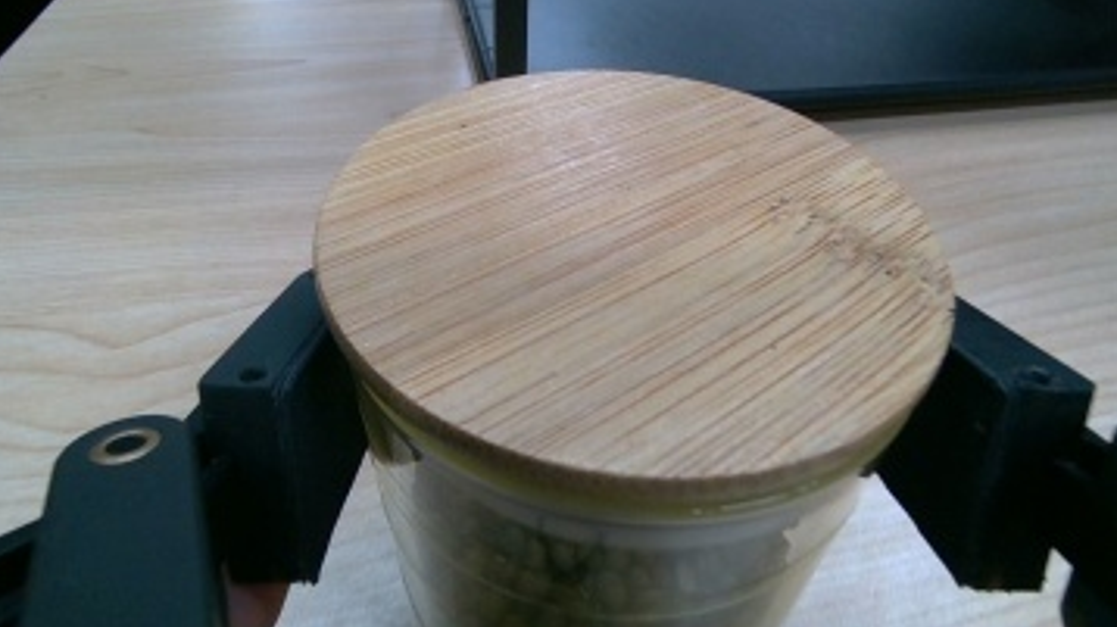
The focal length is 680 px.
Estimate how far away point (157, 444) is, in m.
0.062
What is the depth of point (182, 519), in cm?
5.3
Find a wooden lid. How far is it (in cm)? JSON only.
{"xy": [638, 282], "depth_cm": 5.9}
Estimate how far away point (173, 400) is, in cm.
15.7
